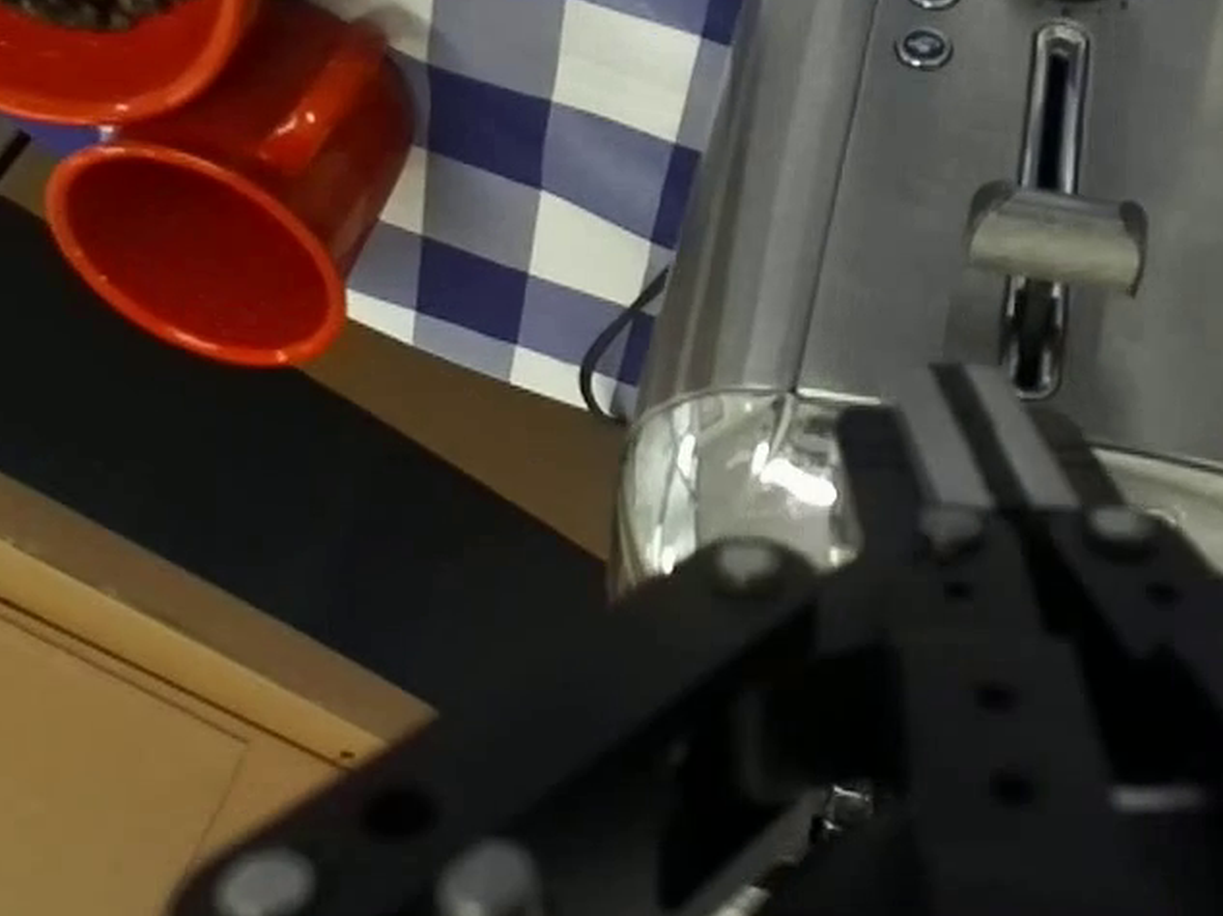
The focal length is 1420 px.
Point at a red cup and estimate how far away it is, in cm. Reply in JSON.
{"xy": [221, 252], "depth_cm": 45.7}
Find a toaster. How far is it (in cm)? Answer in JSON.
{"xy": [1036, 174], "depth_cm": 28.8}
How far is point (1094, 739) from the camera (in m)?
0.094
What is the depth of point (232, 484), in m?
0.846
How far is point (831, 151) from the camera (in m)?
0.298
